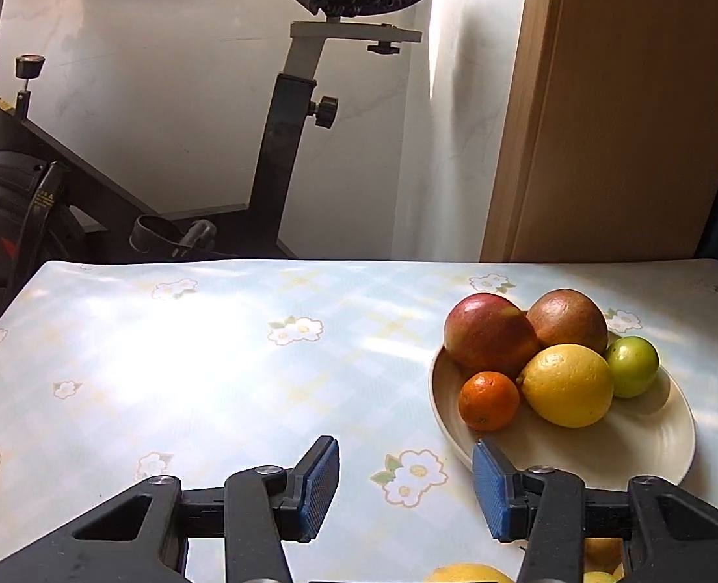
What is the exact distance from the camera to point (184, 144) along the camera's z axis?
3.237ft

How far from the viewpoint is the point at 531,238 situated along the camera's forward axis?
534 mm

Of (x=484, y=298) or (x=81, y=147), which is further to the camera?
(x=81, y=147)

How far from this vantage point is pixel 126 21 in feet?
2.695

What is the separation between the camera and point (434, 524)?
250mm

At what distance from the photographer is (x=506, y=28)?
506 millimetres

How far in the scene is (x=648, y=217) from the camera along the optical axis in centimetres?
53.5

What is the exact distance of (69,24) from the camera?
0.794m

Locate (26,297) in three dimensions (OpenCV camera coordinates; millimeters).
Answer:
(-351, -2, 425)

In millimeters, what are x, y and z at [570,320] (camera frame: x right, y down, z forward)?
(149, 19, 324)

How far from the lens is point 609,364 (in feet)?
1.048

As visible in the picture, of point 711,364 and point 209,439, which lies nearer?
point 209,439

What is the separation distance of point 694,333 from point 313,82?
626 mm

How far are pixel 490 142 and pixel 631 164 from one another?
0.591 ft

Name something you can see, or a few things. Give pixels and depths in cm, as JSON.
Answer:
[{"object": "table", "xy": [186, 362], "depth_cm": 35.8}]

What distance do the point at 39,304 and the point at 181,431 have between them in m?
0.248

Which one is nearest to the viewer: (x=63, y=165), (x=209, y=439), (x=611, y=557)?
(x=611, y=557)

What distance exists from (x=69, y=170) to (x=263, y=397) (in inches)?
25.31
